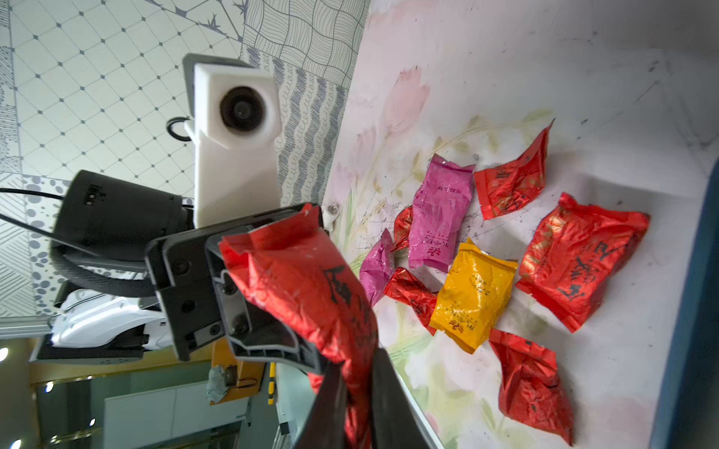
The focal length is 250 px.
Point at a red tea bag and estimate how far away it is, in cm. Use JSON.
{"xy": [533, 395], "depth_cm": 21.4}
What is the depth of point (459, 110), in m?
0.34
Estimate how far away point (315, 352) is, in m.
0.09
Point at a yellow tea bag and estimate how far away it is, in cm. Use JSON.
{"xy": [473, 296], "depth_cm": 26.2}
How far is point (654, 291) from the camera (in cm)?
18.1
